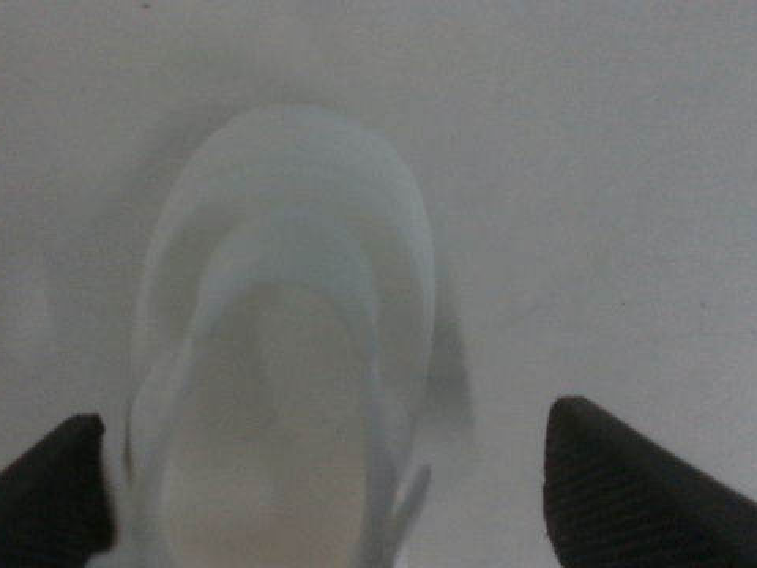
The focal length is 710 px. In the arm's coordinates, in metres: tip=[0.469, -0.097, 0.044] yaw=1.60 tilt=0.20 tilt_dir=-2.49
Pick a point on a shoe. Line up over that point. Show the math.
Shoe: pixel (284, 363)
Going straight down, the gripper lands at: (346, 416)
Offset right in the picture: about -0.011 m
Offset up in the picture: about 0.010 m
Picture right, in the arm's axes = (cos(yaw), sin(yaw)) = (cos(1.60), sin(1.60)) = (-0.029, 1.000)
Picture up, in the arm's axes = (-sin(yaw), cos(yaw)) = (-1.000, -0.029)
Move = offset right * picture right + offset up * picture up = -0.011 * (-0.029, 1.000) + 0.010 * (-1.000, -0.029) = (-0.010, -0.011) m
Goal = tip + move = (0.469, -0.097) + (-0.010, -0.011) = (0.459, -0.108) m
Distance to move = sqrt((-0.010)^2 + (-0.011)^2) = 0.015 m
Lined up before the move (within 0.02 m)? 0.015 < 0.02, so yes
